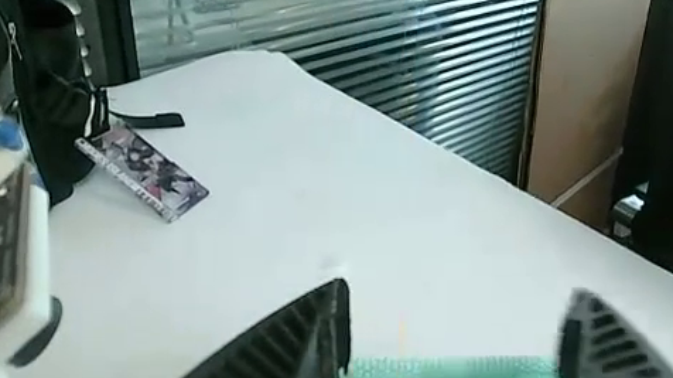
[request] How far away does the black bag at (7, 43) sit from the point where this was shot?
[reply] Roughly 0.421 m from the viewpoint.
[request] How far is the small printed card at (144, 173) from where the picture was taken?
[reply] 0.519 m or so.
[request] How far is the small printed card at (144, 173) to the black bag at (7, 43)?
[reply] Around 0.138 m, point to point.
